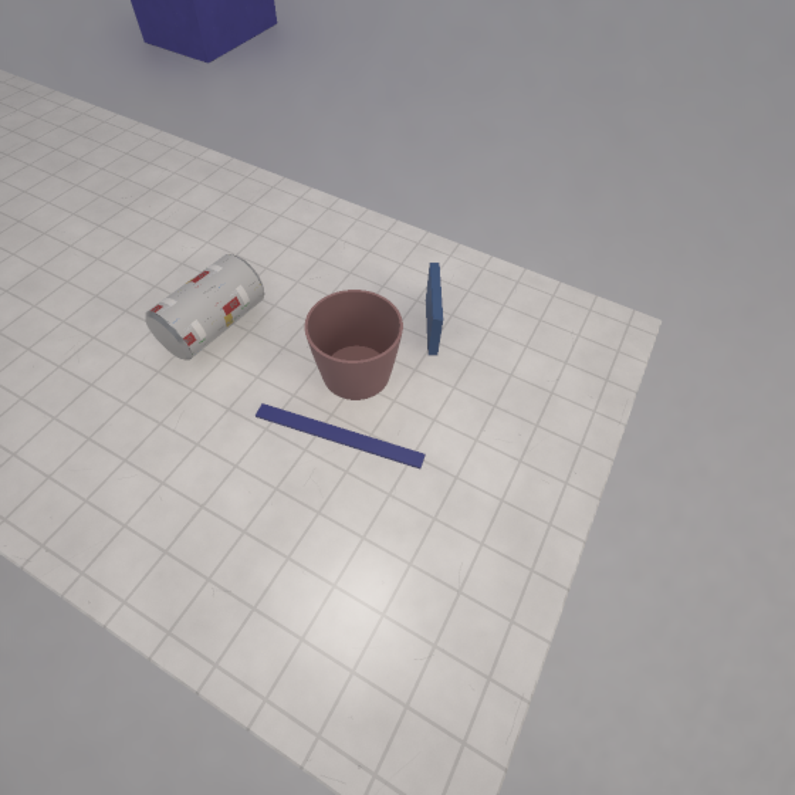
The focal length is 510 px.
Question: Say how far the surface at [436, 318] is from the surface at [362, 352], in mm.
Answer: Approximately 99 millimeters.

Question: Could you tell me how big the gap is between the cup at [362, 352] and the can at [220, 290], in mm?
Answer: Approximately 100 millimeters.

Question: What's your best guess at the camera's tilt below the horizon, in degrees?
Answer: Approximately 56 deg.

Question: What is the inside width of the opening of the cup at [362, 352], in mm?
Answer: Approximately 93 millimeters.

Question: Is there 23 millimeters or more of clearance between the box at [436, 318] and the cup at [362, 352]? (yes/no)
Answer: Yes.

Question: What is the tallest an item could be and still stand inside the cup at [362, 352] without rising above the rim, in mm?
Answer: Approximately 76 millimeters.

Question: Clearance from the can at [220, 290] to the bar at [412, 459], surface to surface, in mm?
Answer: Approximately 94 millimeters.

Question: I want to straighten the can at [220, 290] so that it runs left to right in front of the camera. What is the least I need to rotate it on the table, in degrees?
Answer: Approximately 55 deg.

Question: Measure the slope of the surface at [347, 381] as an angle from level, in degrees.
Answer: Approximately 82 deg.

